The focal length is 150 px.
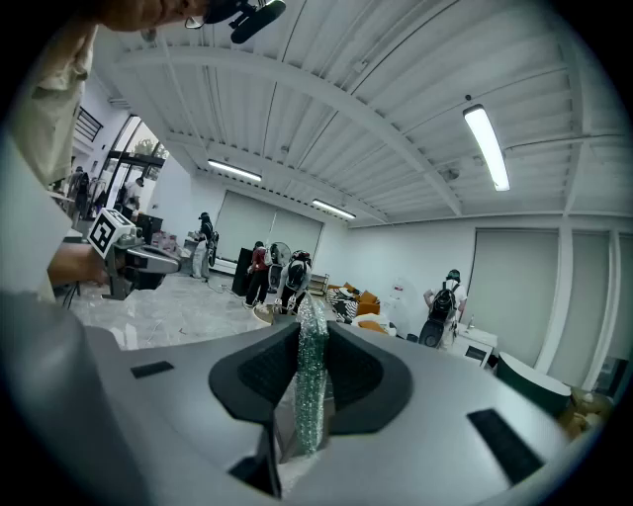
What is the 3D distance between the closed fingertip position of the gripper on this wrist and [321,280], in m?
5.436

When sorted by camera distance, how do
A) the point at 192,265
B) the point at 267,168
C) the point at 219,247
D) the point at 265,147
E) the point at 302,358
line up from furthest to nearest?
the point at 219,247 → the point at 192,265 → the point at 267,168 → the point at 265,147 → the point at 302,358

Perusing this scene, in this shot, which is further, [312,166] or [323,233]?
[323,233]

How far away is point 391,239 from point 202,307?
4.502m

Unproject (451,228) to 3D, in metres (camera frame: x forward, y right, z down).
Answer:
(2.439, 2.732, -0.432)

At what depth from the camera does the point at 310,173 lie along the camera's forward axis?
2.927 m

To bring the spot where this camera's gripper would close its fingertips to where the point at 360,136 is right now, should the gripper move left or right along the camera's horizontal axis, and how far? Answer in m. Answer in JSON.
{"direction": "right", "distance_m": 0.557}

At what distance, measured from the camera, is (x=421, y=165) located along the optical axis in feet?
5.009

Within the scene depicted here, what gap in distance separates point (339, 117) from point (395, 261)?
3323mm

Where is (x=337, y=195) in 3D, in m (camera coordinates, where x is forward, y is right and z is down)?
(3.323, 0.450, -1.272)

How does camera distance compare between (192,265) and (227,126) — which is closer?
(227,126)

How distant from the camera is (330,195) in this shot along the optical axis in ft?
10.759

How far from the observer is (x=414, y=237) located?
3204 mm

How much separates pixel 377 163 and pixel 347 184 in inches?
38.12

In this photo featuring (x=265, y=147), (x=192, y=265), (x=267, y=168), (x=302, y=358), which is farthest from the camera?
(x=192, y=265)

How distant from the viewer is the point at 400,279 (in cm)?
309.2

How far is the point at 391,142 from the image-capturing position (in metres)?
1.364

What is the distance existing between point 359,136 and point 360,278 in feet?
12.465

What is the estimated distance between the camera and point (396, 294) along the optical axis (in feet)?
9.879

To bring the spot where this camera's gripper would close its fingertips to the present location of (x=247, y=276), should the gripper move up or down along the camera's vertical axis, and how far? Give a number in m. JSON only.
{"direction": "down", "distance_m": 0.546}

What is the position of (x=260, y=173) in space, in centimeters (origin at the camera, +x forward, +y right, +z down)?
(333.3, -143.8, -190.6)

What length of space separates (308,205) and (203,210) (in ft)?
10.977

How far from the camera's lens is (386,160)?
1.920m

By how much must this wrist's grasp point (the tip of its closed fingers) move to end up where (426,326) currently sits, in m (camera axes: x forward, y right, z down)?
(1.625, 1.576, 1.062)

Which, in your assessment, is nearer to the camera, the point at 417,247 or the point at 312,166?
the point at 312,166

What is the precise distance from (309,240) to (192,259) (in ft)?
11.817

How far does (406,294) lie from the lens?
3.011 metres
